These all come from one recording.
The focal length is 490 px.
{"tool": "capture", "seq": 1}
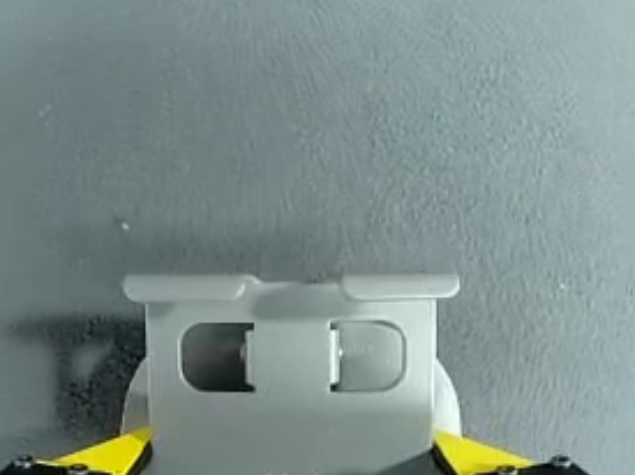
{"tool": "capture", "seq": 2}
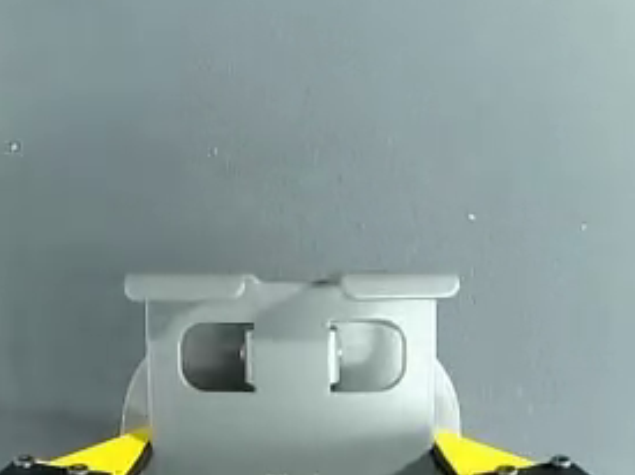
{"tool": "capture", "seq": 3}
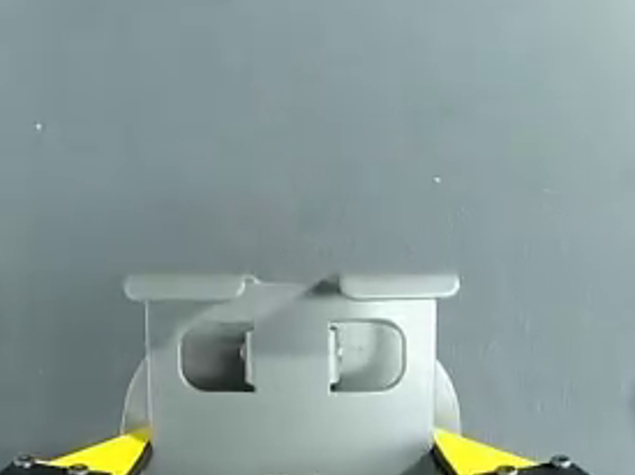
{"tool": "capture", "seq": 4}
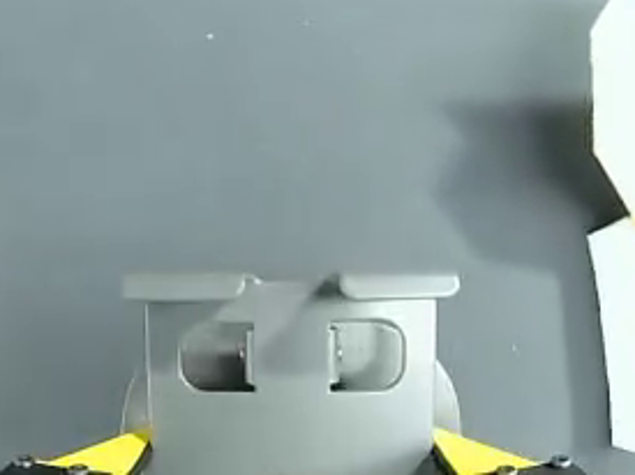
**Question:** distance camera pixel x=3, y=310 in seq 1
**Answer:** 12.2 cm

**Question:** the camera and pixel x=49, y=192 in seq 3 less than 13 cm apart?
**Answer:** no

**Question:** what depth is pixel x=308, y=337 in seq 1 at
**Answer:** 9.4 cm

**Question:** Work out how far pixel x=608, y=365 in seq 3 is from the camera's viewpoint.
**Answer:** 21.6 cm

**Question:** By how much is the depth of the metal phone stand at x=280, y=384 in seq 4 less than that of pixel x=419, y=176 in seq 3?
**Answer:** 13.8 cm

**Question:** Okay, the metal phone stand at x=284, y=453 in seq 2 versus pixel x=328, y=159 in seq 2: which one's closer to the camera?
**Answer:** the metal phone stand at x=284, y=453 in seq 2

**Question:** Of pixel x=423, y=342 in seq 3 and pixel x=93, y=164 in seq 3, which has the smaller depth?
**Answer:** pixel x=423, y=342 in seq 3

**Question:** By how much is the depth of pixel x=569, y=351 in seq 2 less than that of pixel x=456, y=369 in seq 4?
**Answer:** 4.4 cm

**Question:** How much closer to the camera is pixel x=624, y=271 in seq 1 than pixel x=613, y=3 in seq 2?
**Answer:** 9.2 cm

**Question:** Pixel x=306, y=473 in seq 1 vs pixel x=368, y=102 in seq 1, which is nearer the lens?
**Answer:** pixel x=306, y=473 in seq 1

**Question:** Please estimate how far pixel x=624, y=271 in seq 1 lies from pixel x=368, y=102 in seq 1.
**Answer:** 10.1 cm

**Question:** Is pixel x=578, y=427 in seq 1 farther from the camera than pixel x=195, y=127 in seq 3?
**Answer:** no

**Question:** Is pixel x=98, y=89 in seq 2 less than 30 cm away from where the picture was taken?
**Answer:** yes

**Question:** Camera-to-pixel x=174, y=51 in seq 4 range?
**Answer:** 26.7 cm

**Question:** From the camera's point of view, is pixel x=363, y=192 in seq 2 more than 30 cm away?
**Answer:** no

